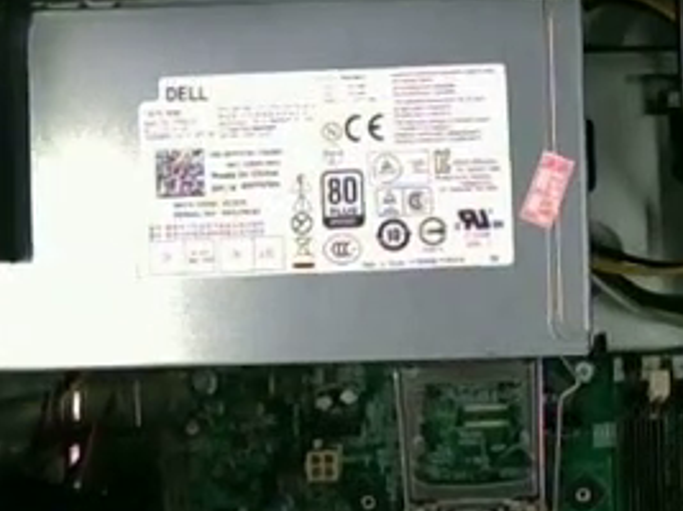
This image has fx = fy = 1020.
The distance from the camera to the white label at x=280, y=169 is 0.21 m.
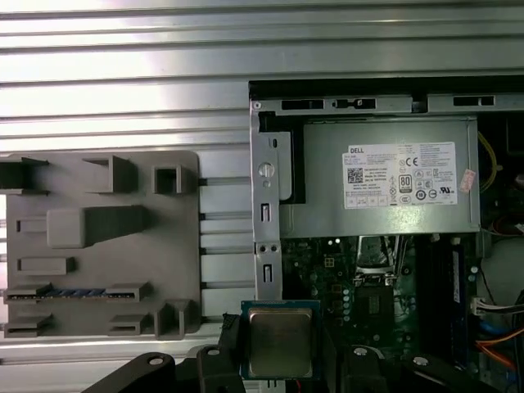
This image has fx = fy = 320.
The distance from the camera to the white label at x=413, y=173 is 0.22 m.
